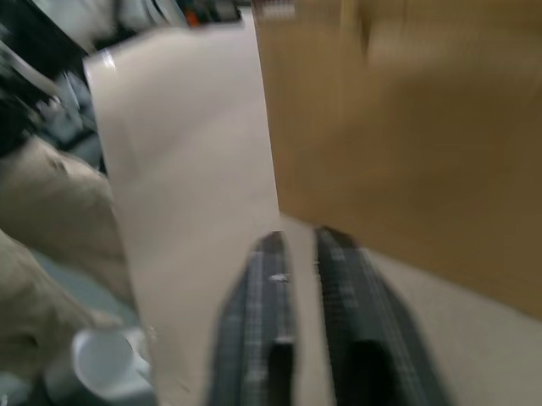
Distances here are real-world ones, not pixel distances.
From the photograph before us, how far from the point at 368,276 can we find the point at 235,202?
227 millimetres

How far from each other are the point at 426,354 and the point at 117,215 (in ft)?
1.052

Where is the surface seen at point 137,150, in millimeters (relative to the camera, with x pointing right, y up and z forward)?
(-151, 61, 390)

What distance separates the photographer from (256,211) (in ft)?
0.917

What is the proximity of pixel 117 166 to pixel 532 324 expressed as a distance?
39.3cm

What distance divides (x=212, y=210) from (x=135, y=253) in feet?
0.251

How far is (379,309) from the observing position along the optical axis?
65 millimetres

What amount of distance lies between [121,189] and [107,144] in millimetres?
103

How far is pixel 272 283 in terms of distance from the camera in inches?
2.73

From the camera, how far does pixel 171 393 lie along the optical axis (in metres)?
0.204

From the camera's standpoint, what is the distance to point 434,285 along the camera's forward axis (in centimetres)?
20.7

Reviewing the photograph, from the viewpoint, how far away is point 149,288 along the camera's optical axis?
263mm

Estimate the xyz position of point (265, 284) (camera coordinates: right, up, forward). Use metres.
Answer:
(0.000, -0.017, 0.069)

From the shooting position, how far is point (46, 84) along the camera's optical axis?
264mm

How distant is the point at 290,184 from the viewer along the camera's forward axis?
233 millimetres

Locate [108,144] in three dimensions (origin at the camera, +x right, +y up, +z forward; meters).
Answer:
(-0.200, 0.075, 0.422)

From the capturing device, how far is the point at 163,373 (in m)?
0.213
